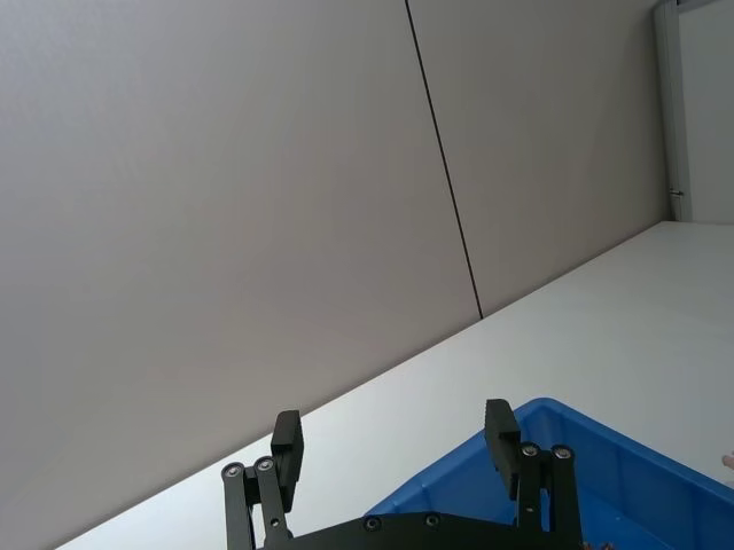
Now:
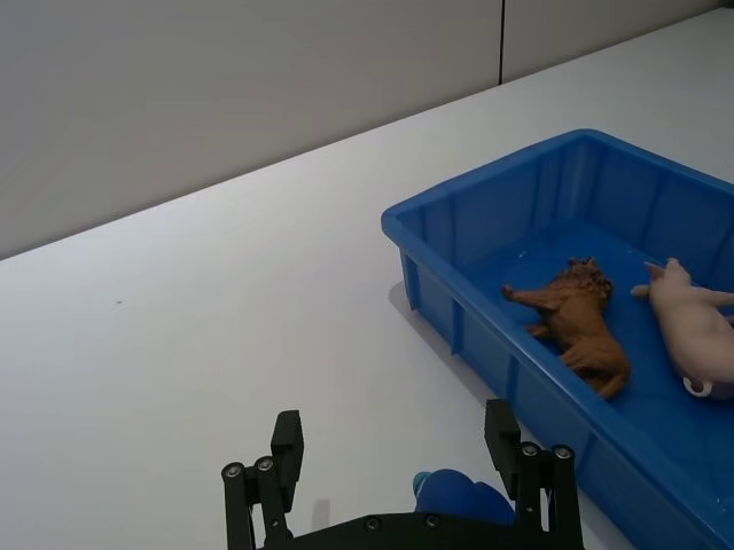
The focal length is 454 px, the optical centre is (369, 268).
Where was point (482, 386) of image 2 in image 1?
out of view
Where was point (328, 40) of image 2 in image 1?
[316, 321]
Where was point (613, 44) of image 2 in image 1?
[573, 265]
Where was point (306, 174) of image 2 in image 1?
[306, 446]
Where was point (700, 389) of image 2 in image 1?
out of view
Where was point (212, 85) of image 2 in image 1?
[218, 377]
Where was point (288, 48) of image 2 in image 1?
[282, 335]
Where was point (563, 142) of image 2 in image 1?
[522, 418]
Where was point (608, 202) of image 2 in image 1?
[582, 467]
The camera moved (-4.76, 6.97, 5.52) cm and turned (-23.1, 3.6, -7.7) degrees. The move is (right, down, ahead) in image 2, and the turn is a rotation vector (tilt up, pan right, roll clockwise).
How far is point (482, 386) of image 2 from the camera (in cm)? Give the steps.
In image 1: out of view, so can't triangulate
Estimated depth ≈ 26.0 cm
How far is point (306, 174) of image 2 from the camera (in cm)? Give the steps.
In image 1: (306, 446)
Lens distortion: small
Corrected for the turn = (306, 446) rotated by (23.1, -3.6, 7.7) degrees = (271, 245)
Disparity in y = 245 − 174 = 71 px
Pixels from centre = 245 − 268 = -23 px
Depth = (focal length × move down − pixels from centre × move ahead) ÷ disparity = (454 × 6.97 − (-23) × 5.52) ÷ 71 = (3164.38 − (-126.96)) ÷ 71 = 3291.34 ÷ 71 = 46.4 cm
